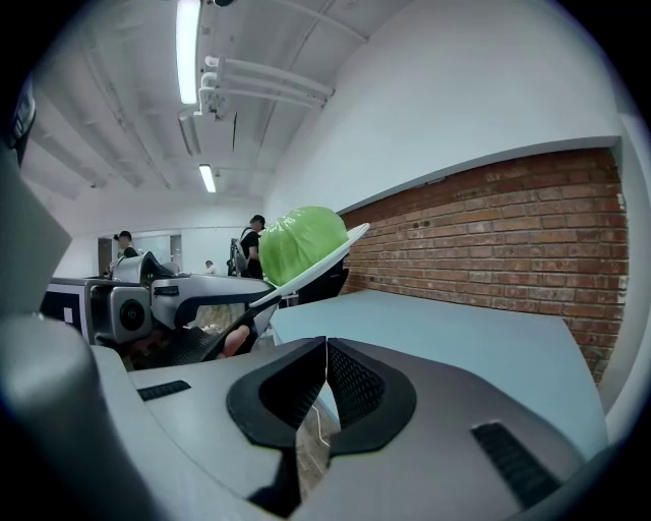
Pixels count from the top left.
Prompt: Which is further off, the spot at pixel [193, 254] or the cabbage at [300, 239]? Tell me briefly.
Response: The more distant is the spot at pixel [193, 254].

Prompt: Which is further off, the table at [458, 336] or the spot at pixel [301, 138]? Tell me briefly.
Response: The more distant is the spot at pixel [301, 138].

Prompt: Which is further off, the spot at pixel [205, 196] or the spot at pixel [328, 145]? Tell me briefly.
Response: The more distant is the spot at pixel [205, 196].

